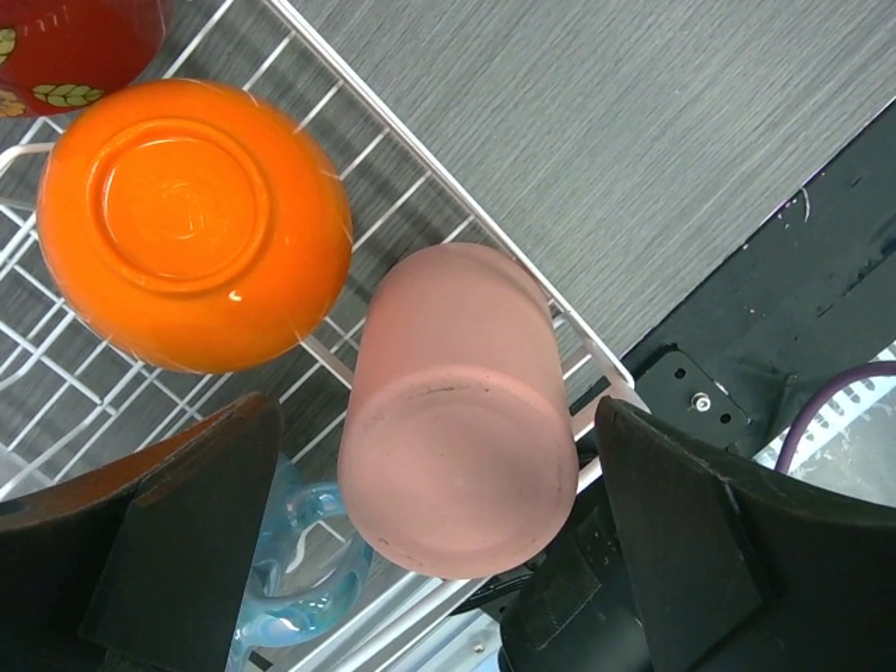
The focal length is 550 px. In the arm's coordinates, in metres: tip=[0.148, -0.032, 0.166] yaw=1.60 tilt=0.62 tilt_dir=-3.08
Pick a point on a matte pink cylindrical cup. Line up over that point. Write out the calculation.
Matte pink cylindrical cup: pixel (455, 412)
Where the gripper would land: (436, 406)
Offset right in the image ≈ 0.005 m
Offset up in the image ≈ 0.007 m
Image right, in the arm's axes = (cos(yaw), sin(yaw)) = (cos(1.60), sin(1.60)) = (-0.029, 1.000)
Image up, in the arm's axes = (-sin(yaw), cos(yaw)) = (-1.000, -0.029)
Move = offset right × image right + offset up × image up = 0.005 × (-0.029, 1.000) + 0.007 × (-1.000, -0.029) = (-0.007, 0.005) m
Target = tip + move = (0.148, -0.032) + (-0.007, 0.005) = (0.141, -0.027) m
Distance to move = √((-0.007)² + 0.005²) = 0.009 m
Already lined up (within 0.02 m)? 0.009 < 0.02, so yes
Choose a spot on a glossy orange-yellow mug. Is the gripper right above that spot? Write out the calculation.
Glossy orange-yellow mug: pixel (189, 223)
Where the gripper would land: (436, 406)
Offset right in the image ≈ -0.081 m
Offset up in the image ≈ 0.047 m
Image right, in the arm's axes = (cos(yaw), sin(yaw)) = (cos(1.60), sin(1.60)) = (-0.029, 1.000)
Image up, in the arm's axes = (-sin(yaw), cos(yaw)) = (-1.000, -0.029)
Move = offset right × image right + offset up × image up = -0.081 × (-0.029, 1.000) + 0.047 × (-1.000, -0.029) = (-0.045, -0.082) m
Target = tip + move = (0.148, -0.032) + (-0.045, -0.082) = (0.103, -0.114) m
Distance to move = √((-0.045)² + (-0.082)²) = 0.094 m
Lined up (within 0.02 m)? 0.094 ≥ 0.02, so no
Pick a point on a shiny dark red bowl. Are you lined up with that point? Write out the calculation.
Shiny dark red bowl: pixel (70, 48)
Where the gripper would land: (436, 406)
Offset right in the image ≈ -0.120 m
Offset up in the image ≈ 0.102 m
Image right, in the arm's axes = (cos(yaw), sin(yaw)) = (cos(1.60), sin(1.60)) = (-0.029, 1.000)
Image up, in the arm's axes = (-sin(yaw), cos(yaw)) = (-1.000, -0.029)
Move = offset right × image right + offset up × image up = -0.120 × (-0.029, 1.000) + 0.102 × (-1.000, -0.029) = (-0.099, -0.123) m
Target = tip + move = (0.148, -0.032) + (-0.099, -0.123) = (0.049, -0.155) m
Distance to move = √((-0.099)² + (-0.123)²) = 0.158 m
Lined up (within 0.02 m)? 0.158 ≥ 0.02, so no
